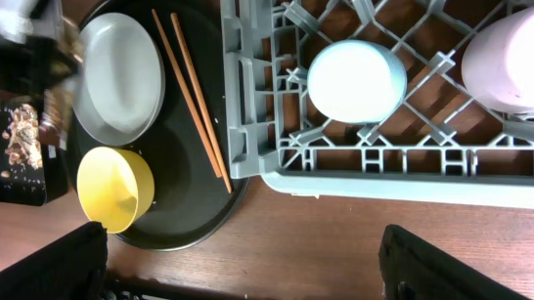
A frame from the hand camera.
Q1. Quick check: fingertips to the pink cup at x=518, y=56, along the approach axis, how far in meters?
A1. roughly 0.108 metres

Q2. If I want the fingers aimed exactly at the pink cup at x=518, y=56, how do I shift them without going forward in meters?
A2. right by 0.157 metres, then up by 0.032 metres

